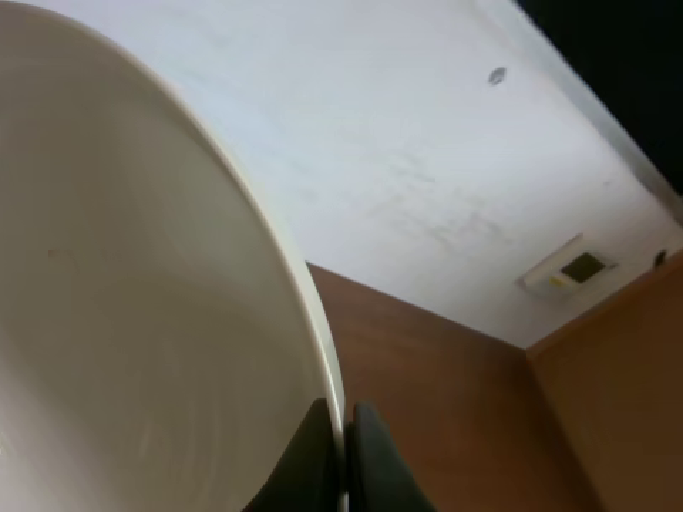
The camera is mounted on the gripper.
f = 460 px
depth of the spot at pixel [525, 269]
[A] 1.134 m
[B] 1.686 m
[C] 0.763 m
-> C
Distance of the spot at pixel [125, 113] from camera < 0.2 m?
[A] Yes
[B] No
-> A
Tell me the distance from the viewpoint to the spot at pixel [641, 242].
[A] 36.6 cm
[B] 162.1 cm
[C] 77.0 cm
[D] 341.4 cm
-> C
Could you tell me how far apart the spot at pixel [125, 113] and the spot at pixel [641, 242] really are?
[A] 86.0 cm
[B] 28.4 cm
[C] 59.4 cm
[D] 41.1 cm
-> A
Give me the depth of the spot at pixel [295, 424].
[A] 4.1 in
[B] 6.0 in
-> A
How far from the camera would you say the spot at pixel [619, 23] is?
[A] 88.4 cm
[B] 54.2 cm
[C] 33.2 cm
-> B
